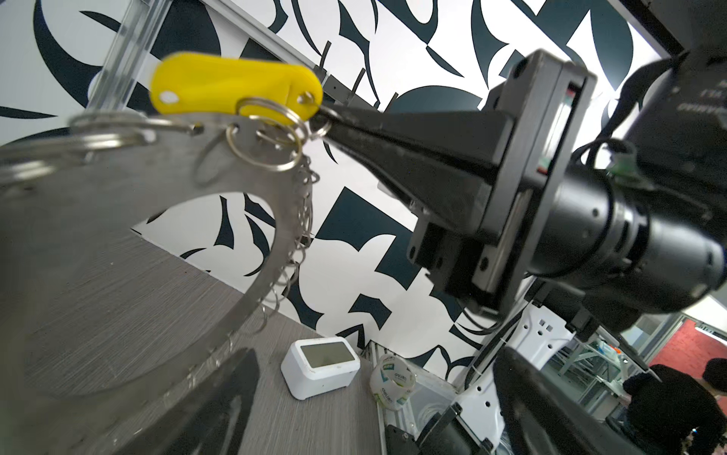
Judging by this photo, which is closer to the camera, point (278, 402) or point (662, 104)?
point (662, 104)

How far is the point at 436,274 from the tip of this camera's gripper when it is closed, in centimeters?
5.3

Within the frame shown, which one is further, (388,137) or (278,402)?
(278,402)

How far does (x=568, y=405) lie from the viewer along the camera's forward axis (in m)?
0.066

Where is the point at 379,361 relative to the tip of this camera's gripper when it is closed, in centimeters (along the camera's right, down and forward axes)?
(1.6, 23.8, 44.7)

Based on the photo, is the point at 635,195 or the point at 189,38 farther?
the point at 189,38

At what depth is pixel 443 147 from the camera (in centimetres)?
9.6

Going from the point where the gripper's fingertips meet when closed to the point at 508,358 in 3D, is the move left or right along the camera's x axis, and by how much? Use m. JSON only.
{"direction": "right", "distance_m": 0.047}

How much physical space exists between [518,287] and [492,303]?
0.012 metres

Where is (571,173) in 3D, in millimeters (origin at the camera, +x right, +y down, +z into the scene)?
(85, -18, 109)

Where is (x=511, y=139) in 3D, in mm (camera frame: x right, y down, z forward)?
(51, -26, 93)

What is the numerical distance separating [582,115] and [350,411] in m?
0.506

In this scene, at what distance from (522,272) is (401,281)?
55.4 centimetres

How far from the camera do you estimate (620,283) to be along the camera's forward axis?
0.117 meters

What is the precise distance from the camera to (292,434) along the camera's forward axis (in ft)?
1.163

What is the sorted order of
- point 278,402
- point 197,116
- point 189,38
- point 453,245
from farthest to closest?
point 189,38, point 278,402, point 453,245, point 197,116

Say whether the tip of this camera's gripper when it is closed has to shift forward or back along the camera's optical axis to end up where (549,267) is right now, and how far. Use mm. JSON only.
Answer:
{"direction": "forward", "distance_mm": 22}

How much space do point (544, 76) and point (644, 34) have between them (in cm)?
81.5

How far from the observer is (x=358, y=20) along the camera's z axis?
52.4 centimetres

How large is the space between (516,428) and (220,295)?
54.3 cm

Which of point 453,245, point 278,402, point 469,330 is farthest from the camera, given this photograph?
point 469,330

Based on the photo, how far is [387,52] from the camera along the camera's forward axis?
54.0cm

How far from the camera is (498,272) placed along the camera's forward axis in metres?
0.104

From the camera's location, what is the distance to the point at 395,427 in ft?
1.529

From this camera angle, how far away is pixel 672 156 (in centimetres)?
11.4

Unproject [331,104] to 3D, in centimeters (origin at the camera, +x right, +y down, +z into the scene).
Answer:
(-1.7, -4.3, 10.3)

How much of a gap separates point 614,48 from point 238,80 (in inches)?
32.86
